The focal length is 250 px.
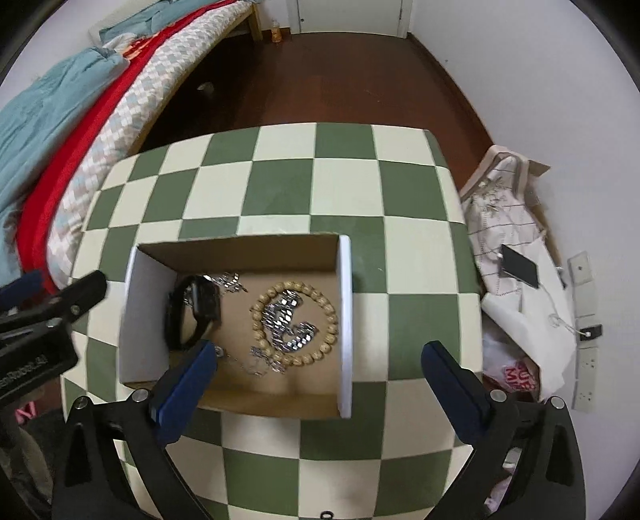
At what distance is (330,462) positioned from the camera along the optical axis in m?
0.174

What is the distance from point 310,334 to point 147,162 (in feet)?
1.161

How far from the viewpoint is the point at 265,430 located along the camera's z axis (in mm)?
186

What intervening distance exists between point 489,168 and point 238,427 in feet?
2.264

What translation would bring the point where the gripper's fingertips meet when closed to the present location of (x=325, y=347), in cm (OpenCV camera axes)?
(0.4, 2.8, 7.2)

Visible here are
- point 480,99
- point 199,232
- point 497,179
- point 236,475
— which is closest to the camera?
point 236,475

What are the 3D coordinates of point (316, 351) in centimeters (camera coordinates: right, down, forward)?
(-0.2, 6.9, 20.5)

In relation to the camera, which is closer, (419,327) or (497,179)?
(419,327)

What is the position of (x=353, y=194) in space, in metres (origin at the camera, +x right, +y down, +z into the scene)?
(0.037, -0.081, 0.250)

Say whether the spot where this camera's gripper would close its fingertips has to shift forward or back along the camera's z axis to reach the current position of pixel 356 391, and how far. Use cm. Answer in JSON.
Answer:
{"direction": "forward", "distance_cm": 6.5}

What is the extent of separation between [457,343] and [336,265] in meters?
0.139

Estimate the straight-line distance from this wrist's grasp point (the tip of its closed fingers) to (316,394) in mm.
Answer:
95

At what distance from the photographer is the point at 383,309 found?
0.215 m

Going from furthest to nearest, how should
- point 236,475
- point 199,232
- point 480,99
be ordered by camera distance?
point 480,99 → point 199,232 → point 236,475

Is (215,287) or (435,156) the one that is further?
(435,156)

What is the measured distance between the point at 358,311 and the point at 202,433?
0.197 metres

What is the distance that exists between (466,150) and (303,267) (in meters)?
1.033

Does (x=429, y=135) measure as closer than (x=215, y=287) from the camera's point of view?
No

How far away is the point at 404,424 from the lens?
182mm

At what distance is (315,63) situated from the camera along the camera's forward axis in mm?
1055

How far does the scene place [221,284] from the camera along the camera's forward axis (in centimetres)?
22.5

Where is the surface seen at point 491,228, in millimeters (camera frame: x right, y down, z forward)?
(418, -104, 482)

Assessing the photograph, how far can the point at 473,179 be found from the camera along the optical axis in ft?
1.717

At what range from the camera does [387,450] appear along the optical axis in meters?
0.175

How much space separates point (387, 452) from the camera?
0.175m

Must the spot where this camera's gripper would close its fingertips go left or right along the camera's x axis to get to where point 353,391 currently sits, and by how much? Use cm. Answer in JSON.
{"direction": "right", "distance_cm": 2.9}

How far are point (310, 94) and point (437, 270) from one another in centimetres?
111.3
